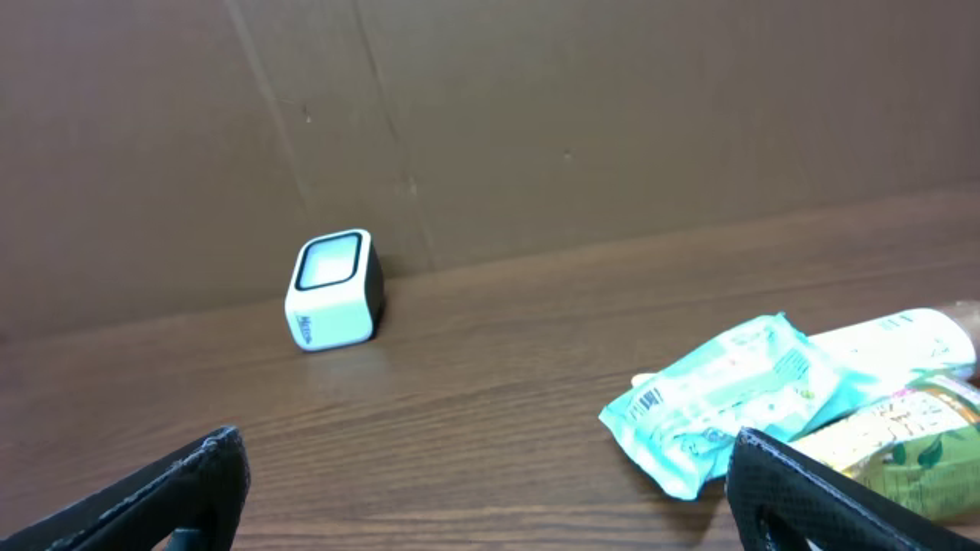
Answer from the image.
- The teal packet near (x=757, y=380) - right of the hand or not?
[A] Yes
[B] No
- A
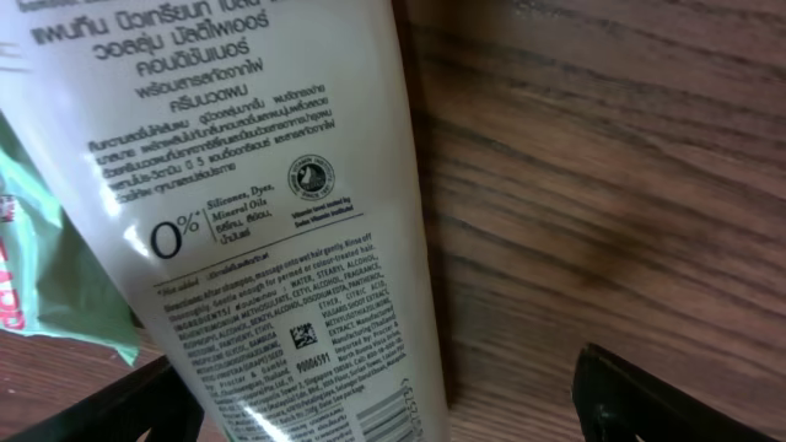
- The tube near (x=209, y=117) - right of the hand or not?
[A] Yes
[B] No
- B
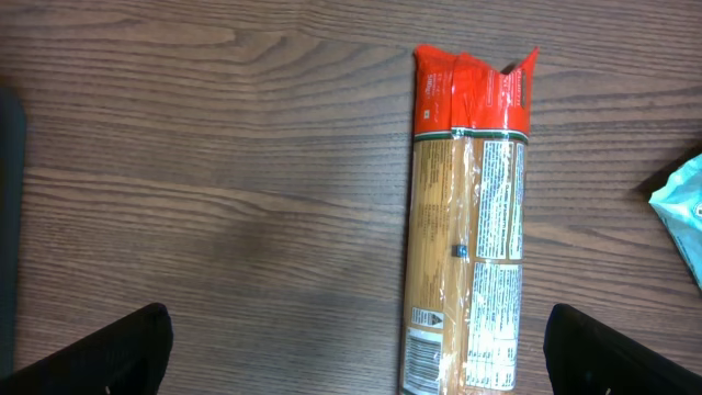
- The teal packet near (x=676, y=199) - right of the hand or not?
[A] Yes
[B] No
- A
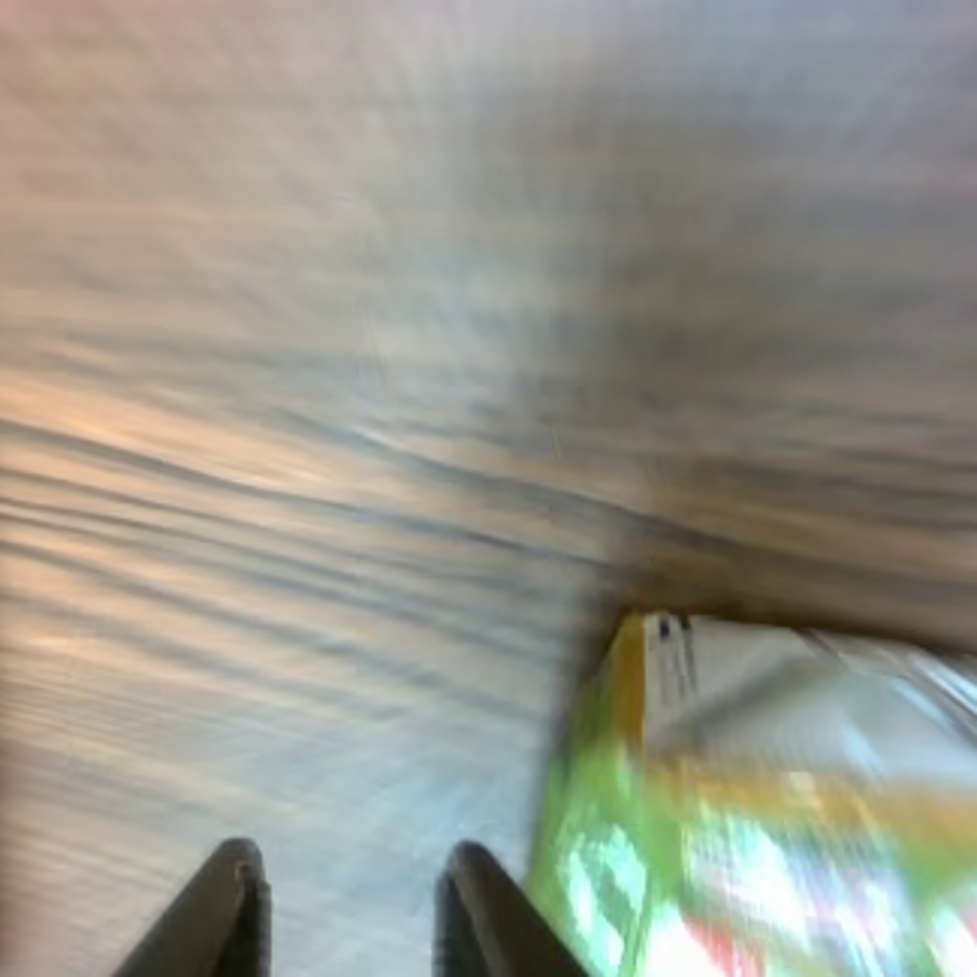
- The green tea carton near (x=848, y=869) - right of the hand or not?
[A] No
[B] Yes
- B
